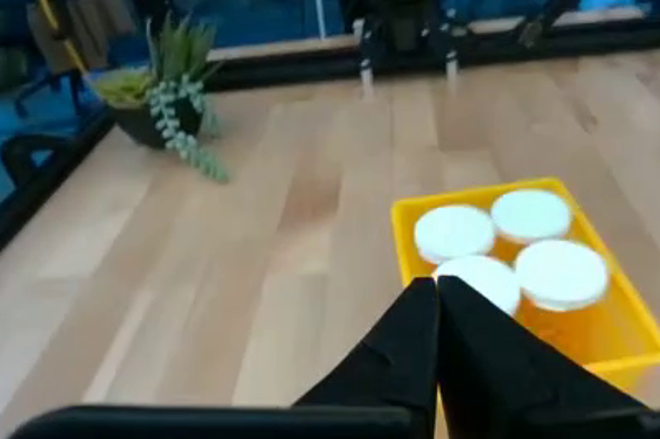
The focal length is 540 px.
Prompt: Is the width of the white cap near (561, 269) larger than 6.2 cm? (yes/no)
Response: no

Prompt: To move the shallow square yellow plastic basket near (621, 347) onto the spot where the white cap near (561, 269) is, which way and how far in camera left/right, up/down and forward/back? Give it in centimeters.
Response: left: 2.4 cm; up: 3.6 cm; forward: 1.7 cm

